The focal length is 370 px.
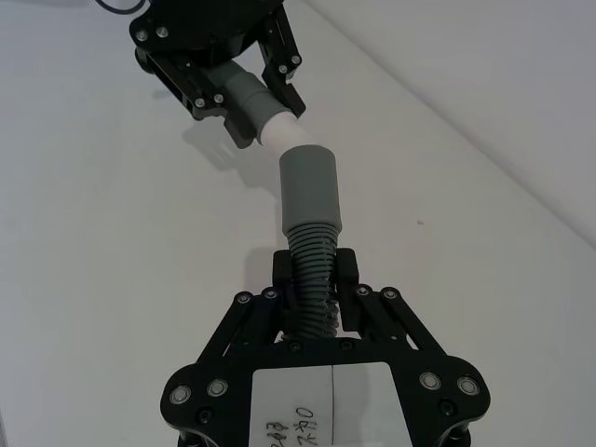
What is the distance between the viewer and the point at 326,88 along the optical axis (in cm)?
40.0

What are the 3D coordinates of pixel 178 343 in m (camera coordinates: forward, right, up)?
(0.215, -0.072, -0.071)

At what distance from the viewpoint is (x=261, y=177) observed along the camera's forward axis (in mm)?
302

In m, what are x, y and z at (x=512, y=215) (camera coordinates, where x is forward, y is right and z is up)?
(0.333, 0.195, 0.007)

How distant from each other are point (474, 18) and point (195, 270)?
0.377m

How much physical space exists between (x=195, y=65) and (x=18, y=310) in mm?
175

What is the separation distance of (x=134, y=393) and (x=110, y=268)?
80 mm

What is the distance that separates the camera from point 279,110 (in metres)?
0.181

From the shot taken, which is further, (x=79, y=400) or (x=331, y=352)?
(x=79, y=400)

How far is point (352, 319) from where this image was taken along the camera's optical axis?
0.491 feet

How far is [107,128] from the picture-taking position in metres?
0.303

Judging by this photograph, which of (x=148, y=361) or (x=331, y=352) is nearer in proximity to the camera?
(x=331, y=352)

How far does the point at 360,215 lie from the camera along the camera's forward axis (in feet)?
0.977

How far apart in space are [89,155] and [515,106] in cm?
41.0

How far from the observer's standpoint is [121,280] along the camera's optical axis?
23.2 centimetres

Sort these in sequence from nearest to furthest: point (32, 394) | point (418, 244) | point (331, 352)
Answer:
point (331, 352), point (32, 394), point (418, 244)

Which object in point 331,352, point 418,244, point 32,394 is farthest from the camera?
point 418,244

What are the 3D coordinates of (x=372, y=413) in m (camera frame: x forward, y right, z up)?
(0.096, 0.019, -0.050)

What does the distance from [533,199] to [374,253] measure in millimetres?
191

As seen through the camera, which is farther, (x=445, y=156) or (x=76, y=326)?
(x=445, y=156)

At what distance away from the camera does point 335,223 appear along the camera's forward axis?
17.0cm

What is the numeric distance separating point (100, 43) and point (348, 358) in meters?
0.402

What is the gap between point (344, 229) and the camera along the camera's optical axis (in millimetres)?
287
